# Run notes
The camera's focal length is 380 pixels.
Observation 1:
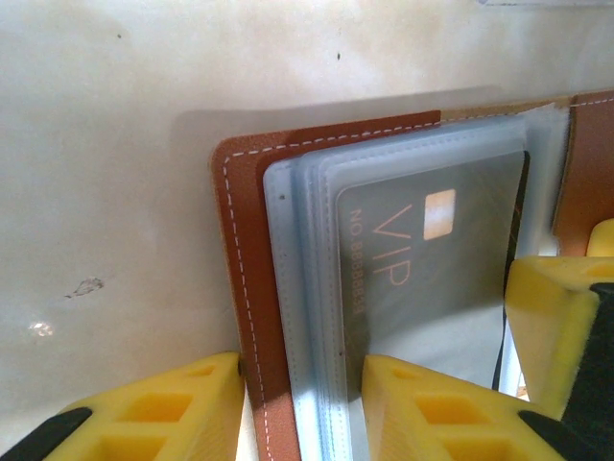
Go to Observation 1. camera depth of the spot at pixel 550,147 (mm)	103
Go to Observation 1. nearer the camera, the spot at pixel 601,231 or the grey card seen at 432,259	grey card seen at 432,259
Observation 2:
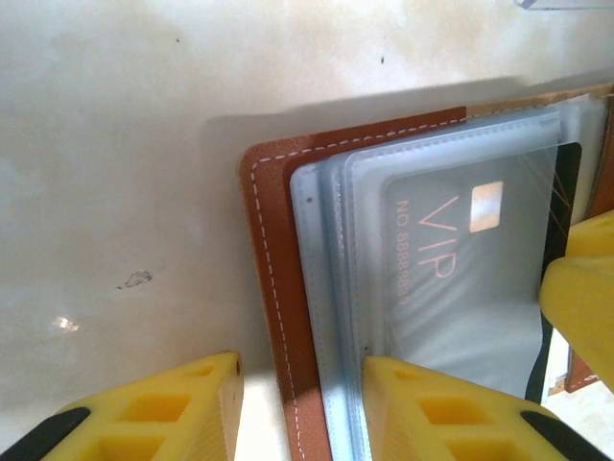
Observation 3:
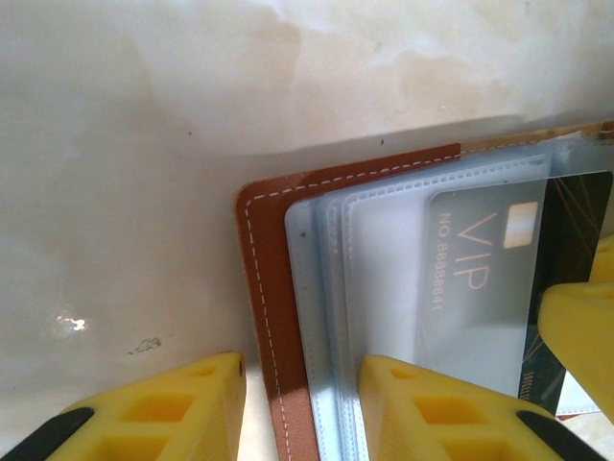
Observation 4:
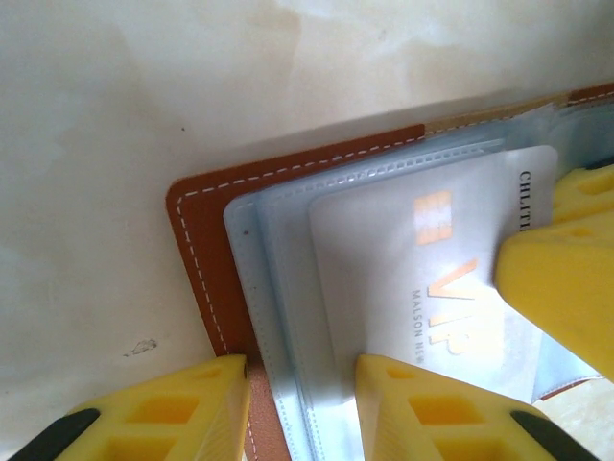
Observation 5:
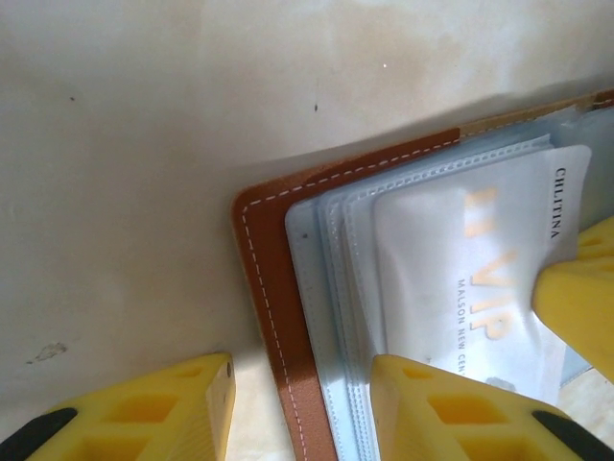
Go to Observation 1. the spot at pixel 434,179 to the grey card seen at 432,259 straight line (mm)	22
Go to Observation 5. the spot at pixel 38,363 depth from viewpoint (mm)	75
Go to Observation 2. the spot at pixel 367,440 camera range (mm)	99
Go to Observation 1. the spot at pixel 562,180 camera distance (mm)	109
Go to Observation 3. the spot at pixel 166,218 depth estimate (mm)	80
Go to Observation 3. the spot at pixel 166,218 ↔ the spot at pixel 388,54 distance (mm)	60
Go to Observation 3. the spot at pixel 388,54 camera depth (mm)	83
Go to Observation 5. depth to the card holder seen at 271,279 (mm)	81
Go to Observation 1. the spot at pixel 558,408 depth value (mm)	77
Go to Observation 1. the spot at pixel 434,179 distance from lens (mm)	88
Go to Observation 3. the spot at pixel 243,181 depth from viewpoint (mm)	82
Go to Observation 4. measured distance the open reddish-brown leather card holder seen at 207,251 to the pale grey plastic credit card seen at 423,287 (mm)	50
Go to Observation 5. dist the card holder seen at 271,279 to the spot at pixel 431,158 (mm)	45
